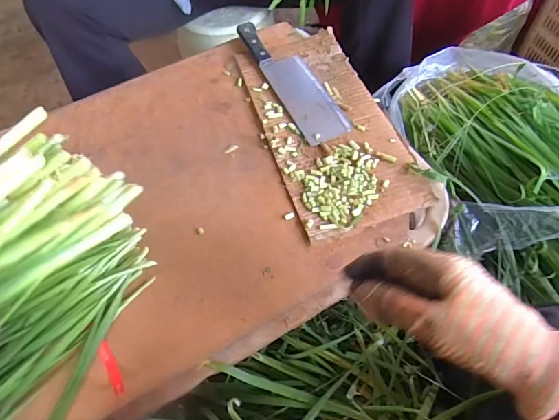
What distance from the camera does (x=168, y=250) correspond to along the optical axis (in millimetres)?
476

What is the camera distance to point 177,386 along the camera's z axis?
16.71 inches

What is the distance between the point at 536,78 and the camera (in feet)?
2.015

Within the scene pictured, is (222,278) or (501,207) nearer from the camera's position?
(222,278)

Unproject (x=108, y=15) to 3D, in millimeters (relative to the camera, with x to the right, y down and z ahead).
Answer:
(-294, -335, 677)

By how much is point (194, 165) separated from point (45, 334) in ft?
0.854

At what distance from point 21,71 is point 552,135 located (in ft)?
4.628

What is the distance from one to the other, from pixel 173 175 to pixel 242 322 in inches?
8.57

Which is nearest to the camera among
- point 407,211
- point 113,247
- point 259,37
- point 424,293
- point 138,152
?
point 424,293

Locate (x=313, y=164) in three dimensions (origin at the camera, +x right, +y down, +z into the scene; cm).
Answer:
(4.6, -6.2, 53.4)

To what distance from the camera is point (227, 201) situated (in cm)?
50.7

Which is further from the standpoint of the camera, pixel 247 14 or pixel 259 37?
pixel 247 14

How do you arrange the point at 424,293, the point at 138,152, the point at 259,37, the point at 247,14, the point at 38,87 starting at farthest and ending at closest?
1. the point at 38,87
2. the point at 247,14
3. the point at 259,37
4. the point at 138,152
5. the point at 424,293

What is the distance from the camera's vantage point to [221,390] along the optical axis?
46.8 cm

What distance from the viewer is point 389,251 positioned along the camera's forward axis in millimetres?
287

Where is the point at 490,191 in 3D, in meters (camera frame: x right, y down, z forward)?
(0.298, -0.026, 0.553)

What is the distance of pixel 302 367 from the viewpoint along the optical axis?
0.481m

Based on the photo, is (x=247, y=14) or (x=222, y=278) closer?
(x=222, y=278)

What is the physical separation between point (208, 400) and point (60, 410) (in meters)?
0.153

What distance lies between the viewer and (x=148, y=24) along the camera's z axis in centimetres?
75.9

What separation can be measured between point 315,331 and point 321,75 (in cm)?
38.6

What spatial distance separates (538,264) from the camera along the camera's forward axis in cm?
51.2

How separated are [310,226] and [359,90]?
0.245 m
